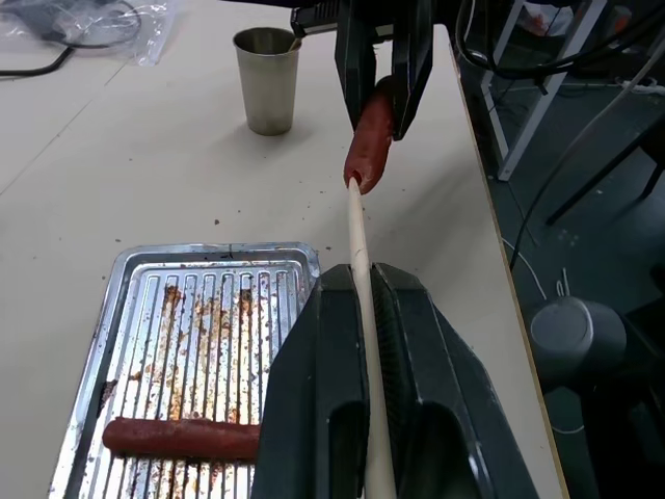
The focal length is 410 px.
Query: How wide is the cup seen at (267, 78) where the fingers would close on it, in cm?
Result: About 5.1 cm across.
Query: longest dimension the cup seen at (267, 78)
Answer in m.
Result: That's around 0.102 m.
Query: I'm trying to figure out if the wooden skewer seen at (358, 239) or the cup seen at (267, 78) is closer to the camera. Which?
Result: The wooden skewer is closer to the camera.
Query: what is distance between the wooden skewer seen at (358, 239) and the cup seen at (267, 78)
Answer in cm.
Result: Just about 31.5 cm.
